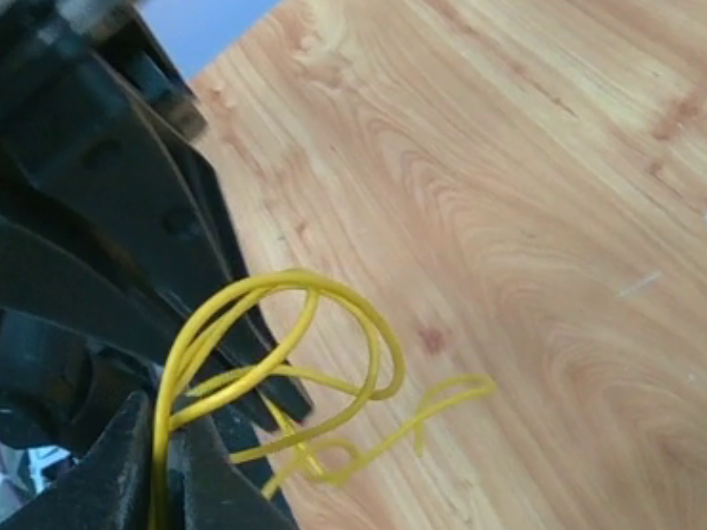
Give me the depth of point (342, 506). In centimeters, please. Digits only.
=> 43.5
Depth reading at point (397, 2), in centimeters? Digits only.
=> 60.9
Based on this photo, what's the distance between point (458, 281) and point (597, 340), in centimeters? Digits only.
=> 8.3
